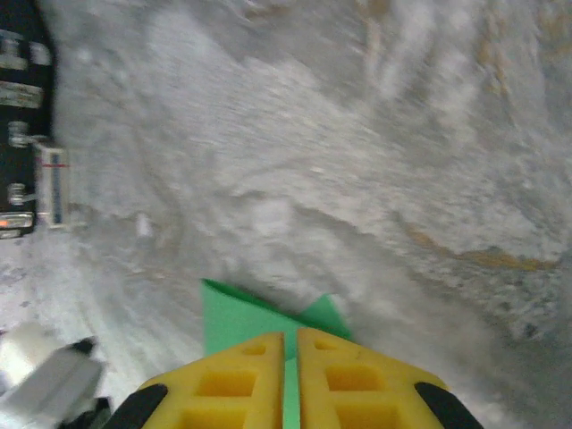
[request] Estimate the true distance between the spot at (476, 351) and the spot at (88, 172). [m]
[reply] 0.338
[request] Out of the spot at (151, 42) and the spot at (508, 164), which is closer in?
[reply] spot at (508, 164)
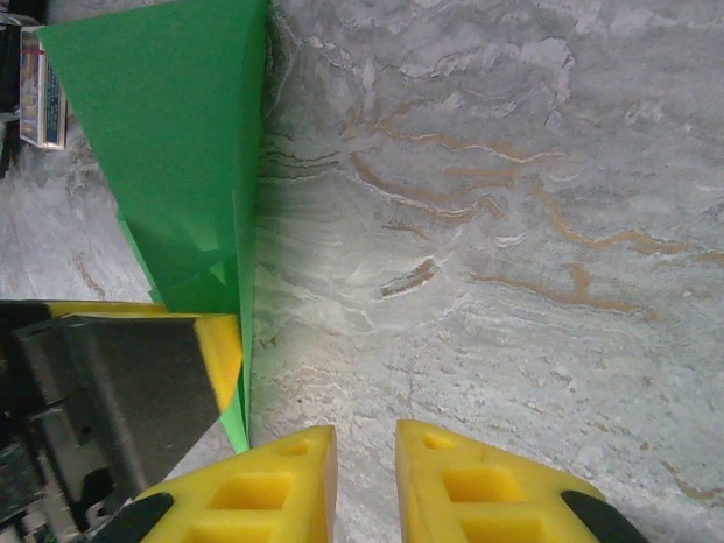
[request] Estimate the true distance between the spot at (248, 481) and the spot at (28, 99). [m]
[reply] 0.424
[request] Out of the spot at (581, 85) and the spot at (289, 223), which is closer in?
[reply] spot at (581, 85)
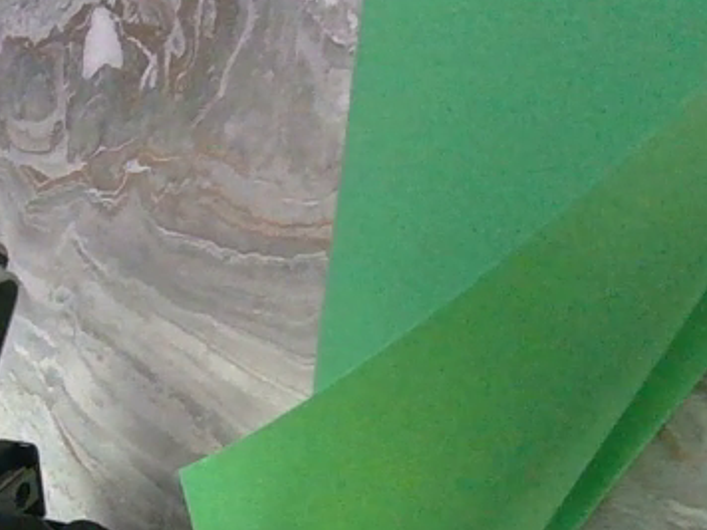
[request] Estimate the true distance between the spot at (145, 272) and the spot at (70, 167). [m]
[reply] 0.050
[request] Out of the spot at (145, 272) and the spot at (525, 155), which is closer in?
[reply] spot at (525, 155)
